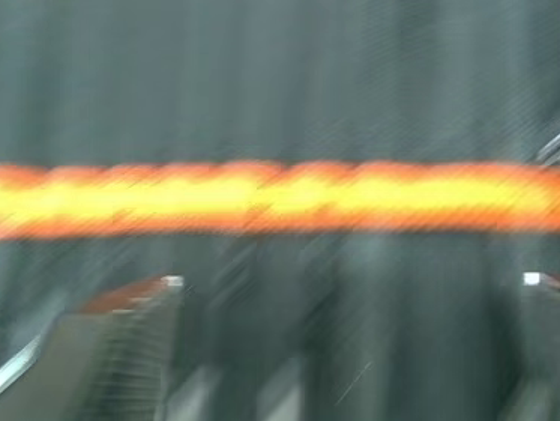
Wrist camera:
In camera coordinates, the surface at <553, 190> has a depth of 0.136 m.
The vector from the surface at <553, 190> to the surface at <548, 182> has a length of 0.002 m.
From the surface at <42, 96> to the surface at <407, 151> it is 0.106 m.
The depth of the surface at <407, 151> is 0.148 m.
